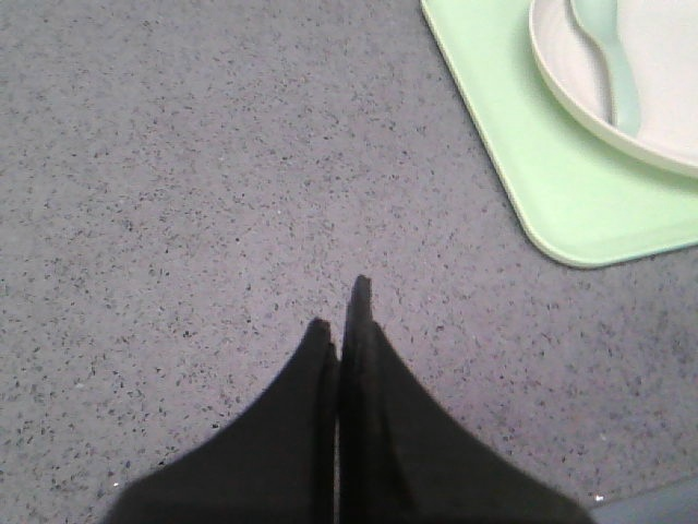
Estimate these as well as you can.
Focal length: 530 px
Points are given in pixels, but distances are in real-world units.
Between point [24, 137] and point [60, 262], the distance is 11 centimeters.
From the lens, point [262, 408] is about 8 centimeters away.
From the lens, point [24, 137] is about 36 centimeters away.
